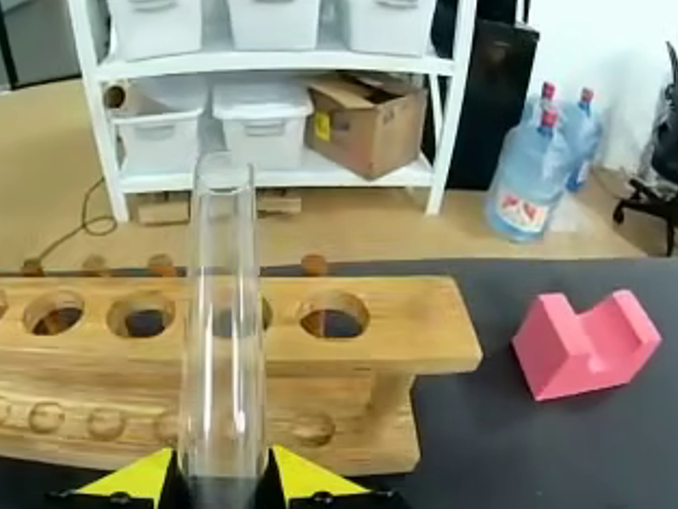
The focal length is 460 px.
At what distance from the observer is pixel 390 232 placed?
5.203 feet

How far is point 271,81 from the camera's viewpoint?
1.503m

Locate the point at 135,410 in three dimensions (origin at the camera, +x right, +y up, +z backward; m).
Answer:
(-0.086, -0.068, -0.175)

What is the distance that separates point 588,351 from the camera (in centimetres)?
20.4

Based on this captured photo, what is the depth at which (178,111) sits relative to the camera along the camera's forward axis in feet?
4.328

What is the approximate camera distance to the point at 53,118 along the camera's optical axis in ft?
7.133

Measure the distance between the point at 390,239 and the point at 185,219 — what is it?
27.97 inches

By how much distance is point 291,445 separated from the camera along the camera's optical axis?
17.7 cm

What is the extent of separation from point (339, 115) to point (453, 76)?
40.0 cm

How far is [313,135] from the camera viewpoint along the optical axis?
1.565 metres

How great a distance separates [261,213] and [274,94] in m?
0.421

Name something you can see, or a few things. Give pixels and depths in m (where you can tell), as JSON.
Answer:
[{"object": "clear glass test tube", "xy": [219, 280]}, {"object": "wooden rack", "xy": [408, 325], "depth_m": 0.139}, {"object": "pink block", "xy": [581, 341], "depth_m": 0.209}]

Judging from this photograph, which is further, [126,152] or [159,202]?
[159,202]

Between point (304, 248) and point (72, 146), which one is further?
point (72, 146)

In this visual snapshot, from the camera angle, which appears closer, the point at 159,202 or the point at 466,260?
the point at 466,260

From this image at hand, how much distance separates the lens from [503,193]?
160.4 cm

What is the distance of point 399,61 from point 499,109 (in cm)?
54.4

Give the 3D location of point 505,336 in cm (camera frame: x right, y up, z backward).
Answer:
(10.1, -4.6, -25.8)
